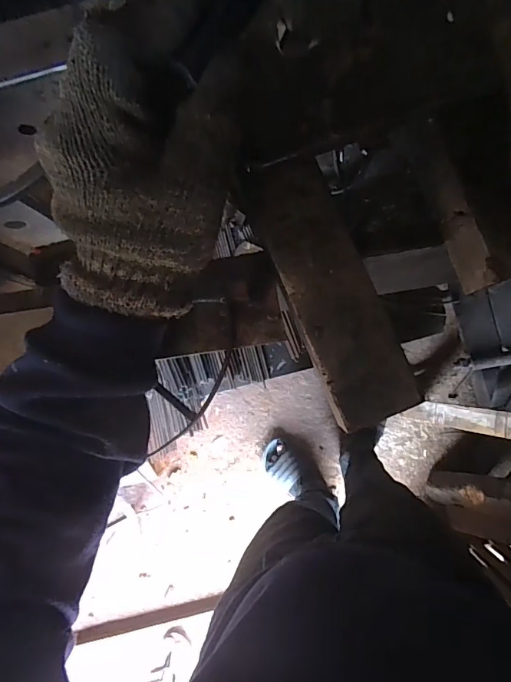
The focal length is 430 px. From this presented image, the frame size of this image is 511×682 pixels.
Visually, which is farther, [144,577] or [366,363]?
[144,577]

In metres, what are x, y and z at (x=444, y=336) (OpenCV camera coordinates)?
(0.527, -0.014, 1.193)

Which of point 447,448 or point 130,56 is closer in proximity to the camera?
point 130,56

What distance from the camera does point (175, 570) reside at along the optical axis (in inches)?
48.63

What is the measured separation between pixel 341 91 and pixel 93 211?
0.546 ft

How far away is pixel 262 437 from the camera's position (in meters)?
1.25

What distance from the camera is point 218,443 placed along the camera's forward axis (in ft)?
4.12

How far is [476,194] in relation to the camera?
9.83 inches

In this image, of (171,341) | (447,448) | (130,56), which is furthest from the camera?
(447,448)

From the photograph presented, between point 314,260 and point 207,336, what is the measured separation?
91 mm

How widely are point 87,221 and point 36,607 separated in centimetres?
18.9

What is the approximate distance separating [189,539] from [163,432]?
0.56 metres

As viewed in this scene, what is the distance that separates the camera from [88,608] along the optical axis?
1235 millimetres

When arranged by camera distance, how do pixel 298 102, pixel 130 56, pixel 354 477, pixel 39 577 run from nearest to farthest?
pixel 130 56
pixel 39 577
pixel 298 102
pixel 354 477

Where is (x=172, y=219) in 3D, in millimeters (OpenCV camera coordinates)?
(-38, -55, 195)

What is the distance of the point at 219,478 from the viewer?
1.25 meters

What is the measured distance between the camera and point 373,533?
531 mm

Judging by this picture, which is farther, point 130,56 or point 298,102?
point 298,102

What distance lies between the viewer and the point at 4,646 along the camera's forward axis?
196mm

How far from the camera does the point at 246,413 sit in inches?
49.19

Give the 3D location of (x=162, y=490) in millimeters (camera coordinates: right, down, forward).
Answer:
(-270, 433, 1241)

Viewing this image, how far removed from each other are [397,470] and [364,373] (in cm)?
106.8

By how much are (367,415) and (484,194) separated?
0.473 feet
